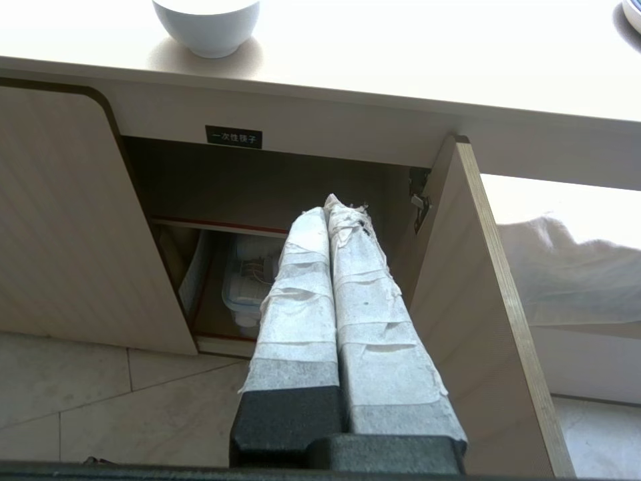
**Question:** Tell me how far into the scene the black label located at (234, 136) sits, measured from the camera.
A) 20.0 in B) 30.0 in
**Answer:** A

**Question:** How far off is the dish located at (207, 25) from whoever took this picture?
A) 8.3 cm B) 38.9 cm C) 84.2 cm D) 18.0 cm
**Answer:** B

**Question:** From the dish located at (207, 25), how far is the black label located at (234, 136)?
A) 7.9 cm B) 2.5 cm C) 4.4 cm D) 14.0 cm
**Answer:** D

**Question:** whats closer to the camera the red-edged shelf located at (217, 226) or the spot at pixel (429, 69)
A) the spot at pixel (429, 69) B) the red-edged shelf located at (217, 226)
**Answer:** A

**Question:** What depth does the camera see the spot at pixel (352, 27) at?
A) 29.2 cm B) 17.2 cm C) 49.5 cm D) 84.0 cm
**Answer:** C

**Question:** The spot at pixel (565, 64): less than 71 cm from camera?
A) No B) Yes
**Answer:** B

